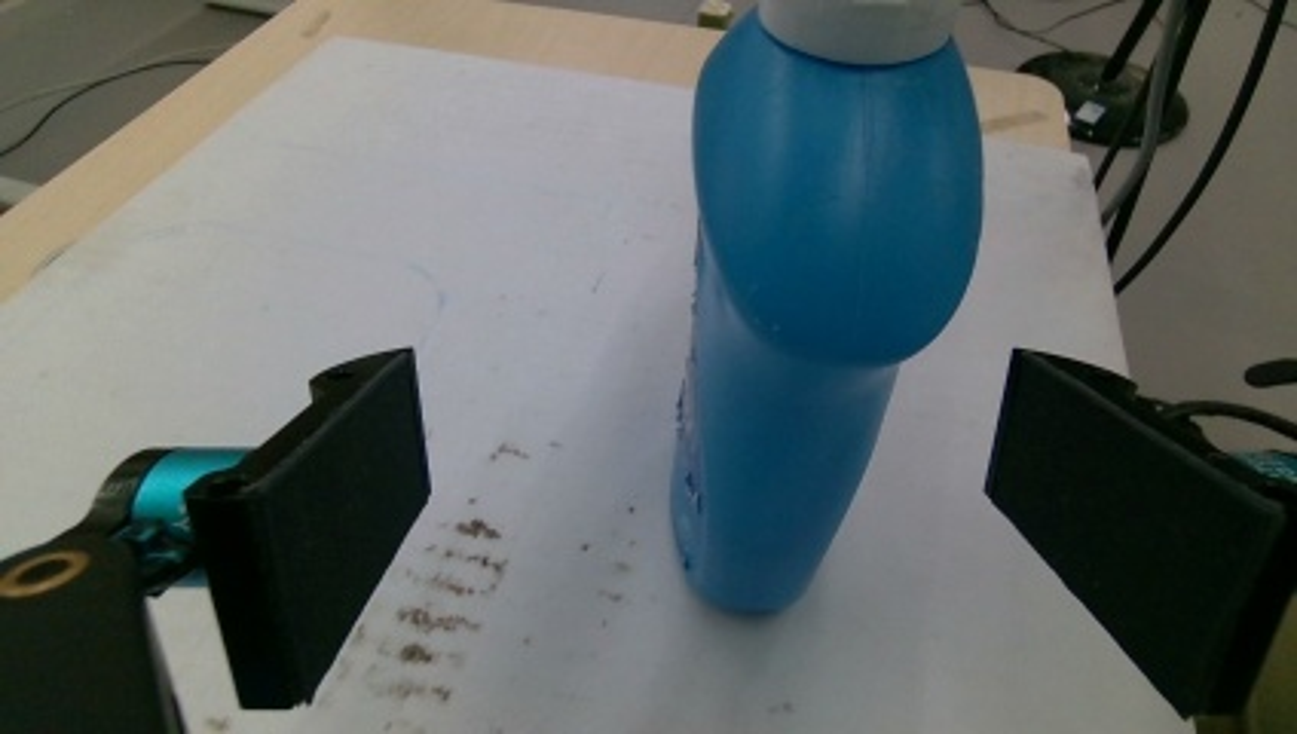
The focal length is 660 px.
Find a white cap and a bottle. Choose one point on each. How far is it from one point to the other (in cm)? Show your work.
White cap: at (851, 32), depth ≈ 10.3 cm
Bottle: at (836, 114), depth ≈ 10.6 cm
Difference in the image plane ≈ 1.2 cm
Depth difference = 10.6 − 10.3 = 0.3 cm
Total distance = √(difference in the image plane² + depth difference²) = √(1.2² + 0.3²) = 1.2 cm
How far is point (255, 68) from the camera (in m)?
0.466
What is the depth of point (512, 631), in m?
0.217
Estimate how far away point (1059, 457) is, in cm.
8.8
